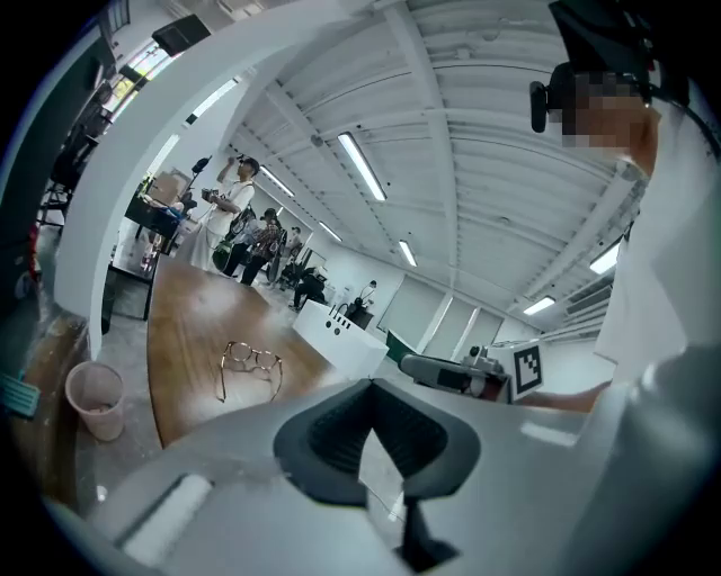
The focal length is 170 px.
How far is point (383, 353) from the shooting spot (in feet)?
8.516

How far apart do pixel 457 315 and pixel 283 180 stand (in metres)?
5.809

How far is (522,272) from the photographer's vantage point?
253.9 cm

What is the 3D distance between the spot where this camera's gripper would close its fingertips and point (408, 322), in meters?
4.490

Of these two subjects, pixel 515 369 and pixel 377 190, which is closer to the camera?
pixel 515 369

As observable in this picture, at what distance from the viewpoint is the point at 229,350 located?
38.3 cm

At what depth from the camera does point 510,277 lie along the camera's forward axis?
2.896 meters

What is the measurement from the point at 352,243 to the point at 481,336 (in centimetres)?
431.5

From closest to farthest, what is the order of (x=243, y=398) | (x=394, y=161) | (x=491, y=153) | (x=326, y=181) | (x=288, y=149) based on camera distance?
(x=243, y=398), (x=491, y=153), (x=394, y=161), (x=288, y=149), (x=326, y=181)

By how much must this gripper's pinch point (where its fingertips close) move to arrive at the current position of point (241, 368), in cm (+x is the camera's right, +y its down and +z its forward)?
(-32.8, 14.7, 24.8)

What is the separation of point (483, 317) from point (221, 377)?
502.1 cm

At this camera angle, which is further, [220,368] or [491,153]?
[491,153]

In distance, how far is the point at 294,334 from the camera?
758 mm

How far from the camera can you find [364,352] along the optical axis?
2233 mm

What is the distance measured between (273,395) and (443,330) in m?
4.511

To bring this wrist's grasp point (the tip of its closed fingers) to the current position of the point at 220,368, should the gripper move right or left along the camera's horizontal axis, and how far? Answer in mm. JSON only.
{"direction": "left", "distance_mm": 353}

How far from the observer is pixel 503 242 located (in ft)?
7.427

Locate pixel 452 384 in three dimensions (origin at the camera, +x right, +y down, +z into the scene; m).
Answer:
(0.103, 0.111, 0.175)

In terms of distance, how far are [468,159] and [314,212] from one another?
13.243ft

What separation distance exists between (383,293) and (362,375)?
2.518 meters

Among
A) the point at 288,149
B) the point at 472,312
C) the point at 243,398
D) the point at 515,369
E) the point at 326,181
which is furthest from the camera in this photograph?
the point at 472,312

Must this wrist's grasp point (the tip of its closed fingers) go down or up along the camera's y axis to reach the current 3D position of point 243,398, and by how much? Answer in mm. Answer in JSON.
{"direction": "down", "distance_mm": 180}

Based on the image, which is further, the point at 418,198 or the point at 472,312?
the point at 472,312

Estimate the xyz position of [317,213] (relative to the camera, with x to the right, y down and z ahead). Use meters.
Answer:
(-1.384, -2.224, 4.474)

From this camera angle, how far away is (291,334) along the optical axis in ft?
2.418

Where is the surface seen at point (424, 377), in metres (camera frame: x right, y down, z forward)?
(0.070, 0.104, 0.186)

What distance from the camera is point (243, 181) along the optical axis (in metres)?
1.413
